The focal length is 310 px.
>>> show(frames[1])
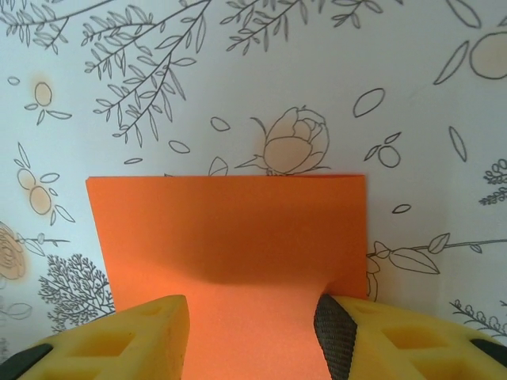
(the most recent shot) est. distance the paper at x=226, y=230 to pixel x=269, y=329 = 4 cm
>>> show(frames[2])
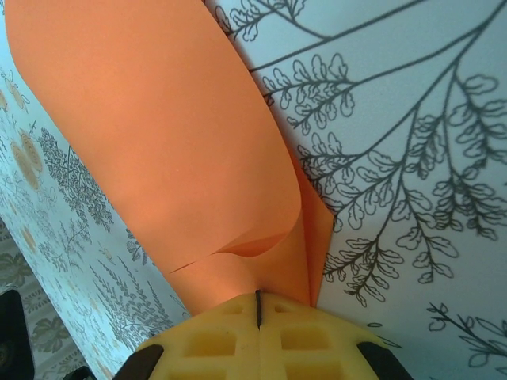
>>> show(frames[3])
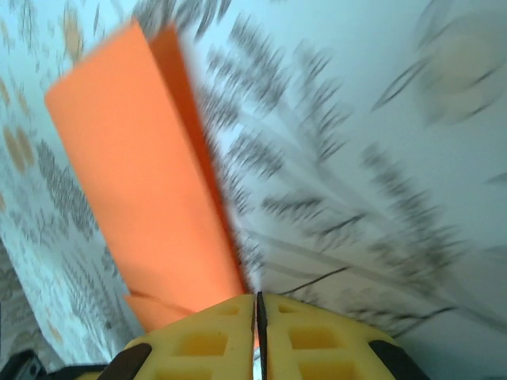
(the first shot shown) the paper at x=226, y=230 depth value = 10 cm
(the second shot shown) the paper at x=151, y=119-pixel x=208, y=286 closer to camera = the paper at x=151, y=119
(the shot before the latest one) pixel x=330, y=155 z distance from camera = 6 cm
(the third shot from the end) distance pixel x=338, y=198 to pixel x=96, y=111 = 8 cm
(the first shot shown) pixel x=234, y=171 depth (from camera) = 9 cm
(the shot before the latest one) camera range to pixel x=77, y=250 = 23 cm
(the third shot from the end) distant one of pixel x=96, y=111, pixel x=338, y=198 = pixel x=96, y=111
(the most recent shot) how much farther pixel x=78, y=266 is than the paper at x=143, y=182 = 12 cm
